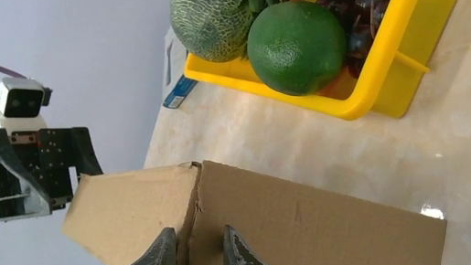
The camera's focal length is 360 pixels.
**Question:** To avoid crossing, the arm entering from the image's right edge should take which object, the green fruit at <296, 45> or the melon?
A. the green fruit
B. the melon
**Answer:** A.

**Question:** If the green fruit at <296, 45> were shoved sideways into the melon, which side of the green fruit at <296, 45> would take the hit, right or left, as the camera sees it?
A. right
B. left
**Answer:** B.

**Question:** Which wording, closer to or farther from, turns 'the melon is ___ the lens than the green fruit at <296, 45>' into an incorrect statement?
A. closer to
B. farther from
**Answer:** A.

**Question:** Would `dist(the green fruit at <296, 45>) > dist(the melon)` evaluate to true, with dist measured from the camera?
A. yes
B. no
**Answer:** B.

